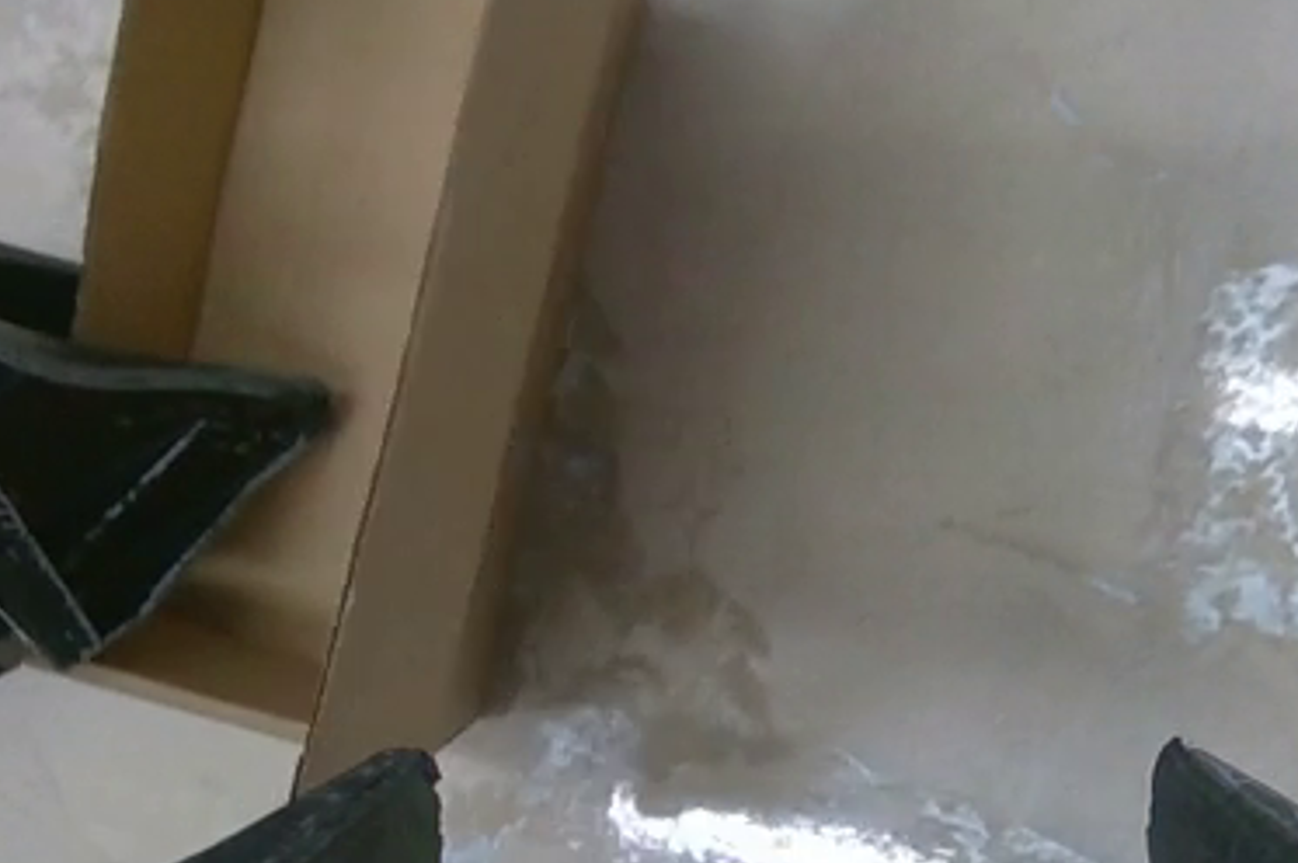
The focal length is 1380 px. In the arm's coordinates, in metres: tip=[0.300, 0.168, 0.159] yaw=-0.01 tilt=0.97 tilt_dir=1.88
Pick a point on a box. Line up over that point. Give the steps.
Box: at (374, 43)
Where the gripper would land: (1088, 707)
Offset right in the picture ~ -0.154 m
Offset up in the picture ~ 0.150 m
Picture right, in the arm's axes = (cos(yaw), sin(yaw)) = (cos(-0.01), sin(-0.01)) = (1.000, -0.010)
Picture up, in the arm's axes = (-sin(yaw), cos(yaw)) = (0.010, 1.000)
Move = offset right * picture right + offset up * picture up = -0.154 * (1.000, -0.010) + 0.150 * (0.010, 1.000) = (-0.152, 0.152) m
Goal = tip + move = (0.300, 0.168) + (-0.152, 0.152) = (0.148, 0.320) m
Length of the move = sqrt((-0.152)**2 + 0.152**2) = 0.215 m
Lined up already (within 0.02 m)? 0.215 >= 0.02, so no
